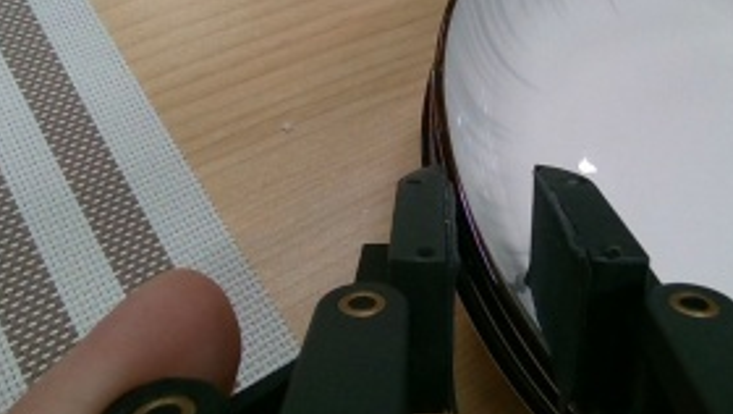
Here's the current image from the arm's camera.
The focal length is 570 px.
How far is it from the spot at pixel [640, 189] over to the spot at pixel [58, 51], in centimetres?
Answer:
16.5 cm.
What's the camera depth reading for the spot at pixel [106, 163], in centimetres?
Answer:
15.0 cm.
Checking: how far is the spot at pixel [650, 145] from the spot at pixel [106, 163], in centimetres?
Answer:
14.8 cm.
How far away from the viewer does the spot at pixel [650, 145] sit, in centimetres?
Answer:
15.7 cm.
